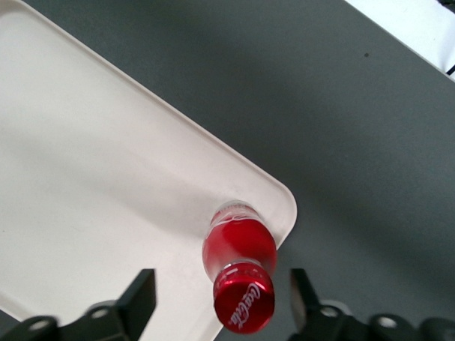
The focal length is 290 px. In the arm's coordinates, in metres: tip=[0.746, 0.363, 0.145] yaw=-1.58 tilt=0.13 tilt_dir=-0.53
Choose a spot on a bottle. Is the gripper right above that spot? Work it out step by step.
Bottle: pixel (231, 265)
Where the gripper would land: (219, 279)
Offset right in the image ≈ 0.006 m
Offset up in the image ≈ 0.013 m
Image right, in the arm's axes = (cos(yaw), sin(yaw)) = (cos(-1.58), sin(-1.58)) = (-0.009, -1.000)
Image up, in the arm's axes = (-sin(yaw), cos(yaw)) = (1.000, -0.009)
Move = offset right · image right + offset up · image up = 0.006 · (-0.009, -1.000) + 0.013 · (1.000, -0.009) = (0.013, -0.006) m
Goal = tip + move = (0.746, 0.363) + (0.013, -0.006) = (0.759, 0.357) m
Distance to move = √(0.013² + (-0.006)²) = 0.014 m
Lined up (within 0.02 m)? 0.014 < 0.02, so yes
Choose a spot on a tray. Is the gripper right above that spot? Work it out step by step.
Tray: pixel (111, 183)
Where the gripper would land: (219, 279)
Offset right in the image ≈ -0.115 m
Offset up in the image ≈ 0.049 m
Image right, in the arm's axes = (cos(yaw), sin(yaw)) = (cos(-1.58), sin(-1.58)) = (-0.009, -1.000)
Image up, in the arm's axes = (-sin(yaw), cos(yaw)) = (1.000, -0.009)
Move = offset right · image right + offset up · image up = -0.115 · (-0.009, -1.000) + 0.049 · (1.000, -0.009) = (0.050, 0.115) m
Goal = tip + move = (0.746, 0.363) + (0.050, 0.115) = (0.796, 0.478) m
Distance to move = √(0.050² + 0.115²) = 0.125 m
Lined up (within 0.02 m)? 0.125 ≥ 0.02, so no
